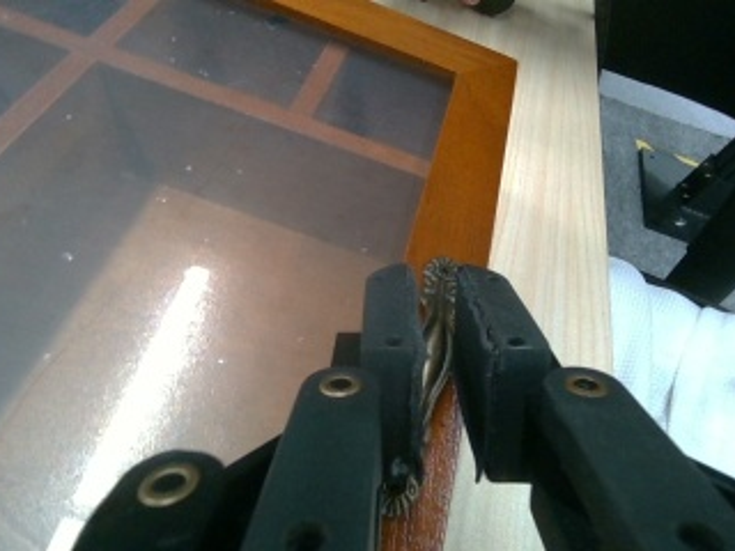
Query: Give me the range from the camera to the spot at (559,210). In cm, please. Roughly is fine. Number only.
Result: 24
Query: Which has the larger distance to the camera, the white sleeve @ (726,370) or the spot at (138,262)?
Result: white sleeve @ (726,370)
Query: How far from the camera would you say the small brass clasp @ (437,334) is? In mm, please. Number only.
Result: 103
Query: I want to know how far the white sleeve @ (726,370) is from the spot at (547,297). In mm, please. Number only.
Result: 170
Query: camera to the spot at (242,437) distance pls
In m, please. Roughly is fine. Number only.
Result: 0.14
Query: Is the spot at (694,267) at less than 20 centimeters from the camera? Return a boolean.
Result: False
